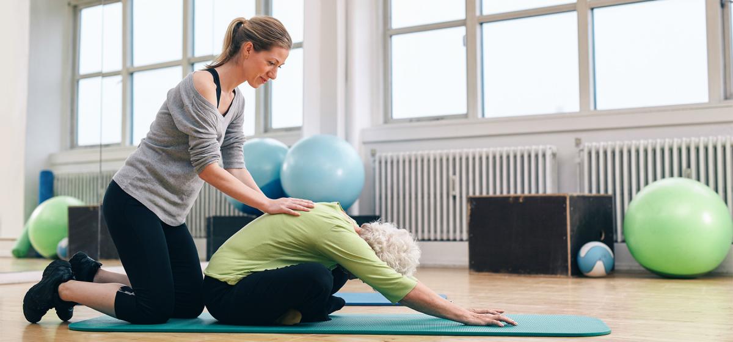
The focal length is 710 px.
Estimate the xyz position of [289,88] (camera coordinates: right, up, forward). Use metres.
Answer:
(-0.62, 0.66, 5.73)

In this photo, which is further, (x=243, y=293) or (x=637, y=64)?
(x=637, y=64)

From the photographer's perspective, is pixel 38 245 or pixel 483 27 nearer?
pixel 38 245

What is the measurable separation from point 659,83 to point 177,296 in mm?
3854

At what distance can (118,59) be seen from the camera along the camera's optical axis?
4621 millimetres

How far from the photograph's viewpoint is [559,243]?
4309 millimetres

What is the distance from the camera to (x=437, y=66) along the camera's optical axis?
5.72 m

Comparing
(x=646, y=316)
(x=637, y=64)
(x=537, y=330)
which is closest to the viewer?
(x=537, y=330)

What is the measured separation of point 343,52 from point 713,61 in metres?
2.67

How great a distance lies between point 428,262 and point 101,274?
3302 millimetres

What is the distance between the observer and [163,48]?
16.7 feet

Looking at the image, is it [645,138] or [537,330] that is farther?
[645,138]

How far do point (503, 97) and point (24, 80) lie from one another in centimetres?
330

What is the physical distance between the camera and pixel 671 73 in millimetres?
4867

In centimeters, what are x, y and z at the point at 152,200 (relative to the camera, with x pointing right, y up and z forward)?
(-65, -9, 215)

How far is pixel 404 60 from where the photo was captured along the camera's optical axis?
19.3 ft

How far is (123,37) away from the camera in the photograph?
15.3 ft

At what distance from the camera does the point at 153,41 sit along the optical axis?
4941mm

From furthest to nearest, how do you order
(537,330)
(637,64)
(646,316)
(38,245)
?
(637,64), (38,245), (646,316), (537,330)

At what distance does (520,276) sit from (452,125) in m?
1.48

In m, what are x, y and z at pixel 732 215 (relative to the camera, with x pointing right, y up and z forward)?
(2.24, -0.27, 4.34)

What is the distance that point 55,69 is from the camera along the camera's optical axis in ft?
13.6

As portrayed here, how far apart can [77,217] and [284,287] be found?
111 inches
